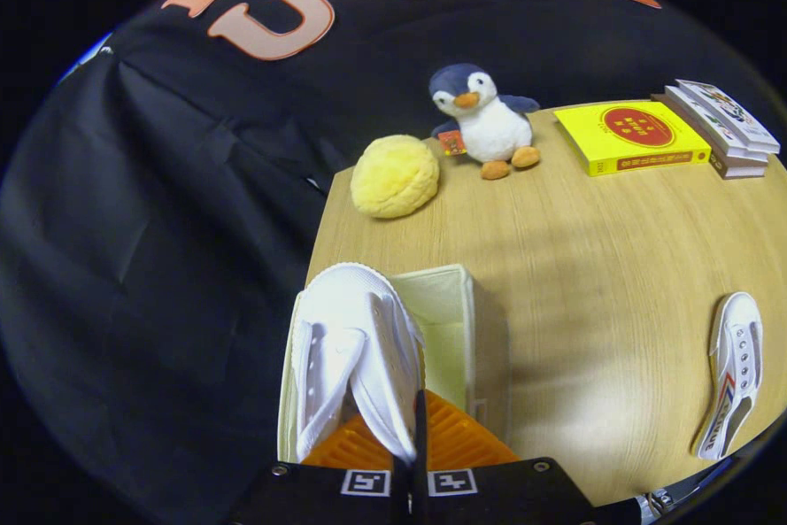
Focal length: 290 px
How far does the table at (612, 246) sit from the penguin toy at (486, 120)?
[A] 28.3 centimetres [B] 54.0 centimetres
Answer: A
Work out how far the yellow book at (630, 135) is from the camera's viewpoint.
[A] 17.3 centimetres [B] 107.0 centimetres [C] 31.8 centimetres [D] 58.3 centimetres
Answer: C
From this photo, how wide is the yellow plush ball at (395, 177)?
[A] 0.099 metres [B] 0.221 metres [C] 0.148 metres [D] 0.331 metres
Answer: C
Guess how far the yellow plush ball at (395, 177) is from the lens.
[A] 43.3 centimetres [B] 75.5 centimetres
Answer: A
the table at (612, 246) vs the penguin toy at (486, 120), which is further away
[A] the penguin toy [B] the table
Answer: A
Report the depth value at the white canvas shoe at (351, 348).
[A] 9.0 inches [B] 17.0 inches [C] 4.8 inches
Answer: C
